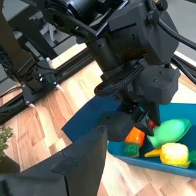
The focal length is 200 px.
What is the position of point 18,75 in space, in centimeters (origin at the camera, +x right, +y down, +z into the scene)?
(-22.8, -6.7, 63.6)

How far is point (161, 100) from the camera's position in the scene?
10.69 inches

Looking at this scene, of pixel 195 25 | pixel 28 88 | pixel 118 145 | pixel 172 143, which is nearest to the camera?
pixel 172 143

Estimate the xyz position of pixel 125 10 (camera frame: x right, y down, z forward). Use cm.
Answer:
(3.2, -10.4, 23.0)

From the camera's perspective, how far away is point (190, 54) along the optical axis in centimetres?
166.1

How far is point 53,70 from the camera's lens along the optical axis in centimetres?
74.1

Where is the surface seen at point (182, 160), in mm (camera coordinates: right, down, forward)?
(145, 108, 316)

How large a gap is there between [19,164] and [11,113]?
214mm

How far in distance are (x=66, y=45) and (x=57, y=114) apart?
2.341 meters

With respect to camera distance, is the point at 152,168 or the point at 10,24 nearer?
the point at 152,168

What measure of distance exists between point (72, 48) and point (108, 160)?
54.6 centimetres

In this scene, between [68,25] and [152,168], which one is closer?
[68,25]

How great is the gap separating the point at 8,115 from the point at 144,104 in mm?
556

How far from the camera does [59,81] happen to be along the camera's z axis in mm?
719

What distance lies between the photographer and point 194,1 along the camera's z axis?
217.2 cm

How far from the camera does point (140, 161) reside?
35.0 centimetres

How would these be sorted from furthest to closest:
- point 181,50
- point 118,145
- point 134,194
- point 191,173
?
point 181,50 → point 118,145 → point 134,194 → point 191,173

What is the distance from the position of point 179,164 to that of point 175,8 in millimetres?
2429

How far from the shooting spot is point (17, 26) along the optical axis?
1.034 metres

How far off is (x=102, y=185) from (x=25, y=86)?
0.493 m

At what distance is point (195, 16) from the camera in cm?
198.4

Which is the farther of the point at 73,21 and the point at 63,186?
the point at 73,21

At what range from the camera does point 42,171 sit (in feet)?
0.212
